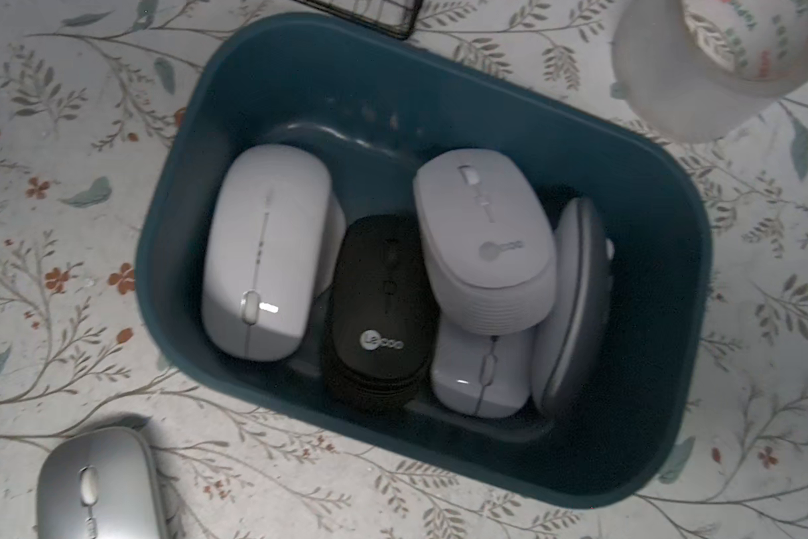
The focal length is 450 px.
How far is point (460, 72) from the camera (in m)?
0.204
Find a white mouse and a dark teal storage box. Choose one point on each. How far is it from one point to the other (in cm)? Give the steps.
White mouse: pixel (277, 202), depth: about 22.2 cm
Dark teal storage box: pixel (308, 80), depth: about 23.0 cm
Offset in the image plane: about 6.2 cm
Depth offset = 23.0 - 22.2 = 0.8 cm
Distance = sqrt(offset in the image plane^2 + depth offset^2) = sqrt(6.2^2 + 0.8^2) = 6.3 cm
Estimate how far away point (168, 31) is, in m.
0.263
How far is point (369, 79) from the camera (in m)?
0.222
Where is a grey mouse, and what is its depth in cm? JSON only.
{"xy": [100, 512], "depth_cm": 21.0}
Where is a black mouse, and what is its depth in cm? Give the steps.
Position in the image: (383, 310)
Opposite edges: (330, 302), (437, 321)
Apparent size = sqrt((437 - 330)^2 + (321 - 302)^2) = 109 px
True size: about 5.6 cm
Depth = focal length * true size / apparent size = 450 * 5.6 / 109 = 23.1 cm
